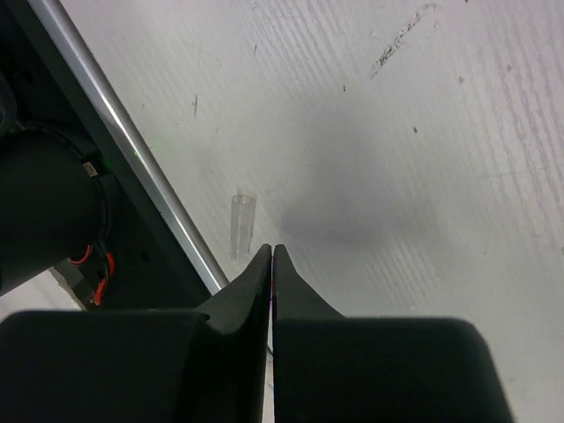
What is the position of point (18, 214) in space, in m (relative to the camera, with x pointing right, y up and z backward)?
(-0.107, 0.000, -0.134)

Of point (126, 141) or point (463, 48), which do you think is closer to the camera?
point (463, 48)

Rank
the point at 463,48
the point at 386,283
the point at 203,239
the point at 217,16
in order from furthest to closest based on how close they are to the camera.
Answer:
the point at 203,239
the point at 386,283
the point at 217,16
the point at 463,48

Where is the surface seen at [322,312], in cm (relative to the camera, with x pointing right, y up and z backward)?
(0.9, -2.4, -8.3)

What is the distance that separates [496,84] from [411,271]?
7.9cm

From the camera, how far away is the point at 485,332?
149 mm

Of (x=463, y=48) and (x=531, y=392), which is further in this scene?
(x=531, y=392)

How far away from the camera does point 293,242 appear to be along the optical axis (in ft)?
0.535

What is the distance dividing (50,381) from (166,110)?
14.2 centimetres

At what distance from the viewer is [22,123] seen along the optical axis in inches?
6.26

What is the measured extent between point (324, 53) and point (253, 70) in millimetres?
30

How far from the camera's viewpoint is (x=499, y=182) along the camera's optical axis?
0.125 metres

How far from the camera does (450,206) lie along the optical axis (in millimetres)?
134

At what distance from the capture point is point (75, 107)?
0.515ft

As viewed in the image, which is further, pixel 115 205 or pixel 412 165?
pixel 115 205

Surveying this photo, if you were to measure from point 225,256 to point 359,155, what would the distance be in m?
0.087

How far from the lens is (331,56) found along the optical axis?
127 mm

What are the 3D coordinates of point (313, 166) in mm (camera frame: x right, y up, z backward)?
(11, 20, -146)

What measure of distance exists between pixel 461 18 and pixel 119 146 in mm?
153

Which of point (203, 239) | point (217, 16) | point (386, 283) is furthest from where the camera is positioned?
point (203, 239)

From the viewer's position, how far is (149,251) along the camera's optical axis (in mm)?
177

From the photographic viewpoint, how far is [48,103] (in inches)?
6.19

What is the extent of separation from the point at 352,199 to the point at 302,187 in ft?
0.072
